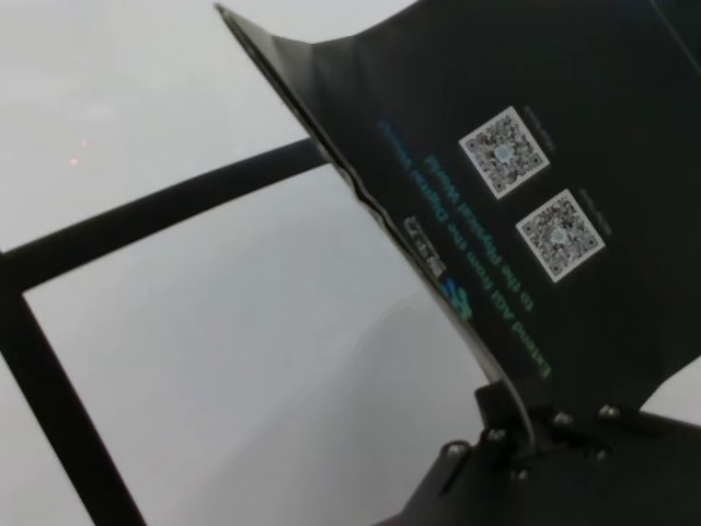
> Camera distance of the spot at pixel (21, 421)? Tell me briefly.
Roughly 0.236 metres from the viewpoint.
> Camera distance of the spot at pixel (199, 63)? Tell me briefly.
Roughly 0.318 metres from the viewpoint.
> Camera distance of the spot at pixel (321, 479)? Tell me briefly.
Roughly 0.279 metres from the viewpoint.
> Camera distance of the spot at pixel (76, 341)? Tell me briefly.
Roughly 0.251 metres from the viewpoint.
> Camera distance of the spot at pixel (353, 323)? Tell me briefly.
Roughly 0.306 metres from the viewpoint.
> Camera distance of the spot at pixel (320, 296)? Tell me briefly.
Roughly 0.304 metres from the viewpoint.
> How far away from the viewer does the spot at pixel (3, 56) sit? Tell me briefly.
I'd say 0.284 metres.
